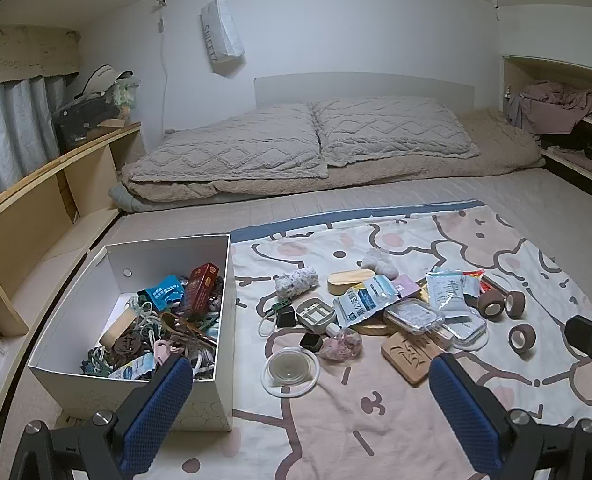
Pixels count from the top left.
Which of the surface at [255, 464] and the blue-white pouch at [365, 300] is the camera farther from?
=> The blue-white pouch at [365, 300]
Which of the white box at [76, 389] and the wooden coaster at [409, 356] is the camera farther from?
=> The wooden coaster
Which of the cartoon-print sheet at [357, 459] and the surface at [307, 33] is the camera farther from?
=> The surface at [307, 33]
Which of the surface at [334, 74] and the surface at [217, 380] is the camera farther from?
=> The surface at [334, 74]
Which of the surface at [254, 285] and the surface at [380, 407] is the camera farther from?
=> The surface at [254, 285]
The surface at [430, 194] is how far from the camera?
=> 85.8 cm
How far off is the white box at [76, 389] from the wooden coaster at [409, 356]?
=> 42.1 cm
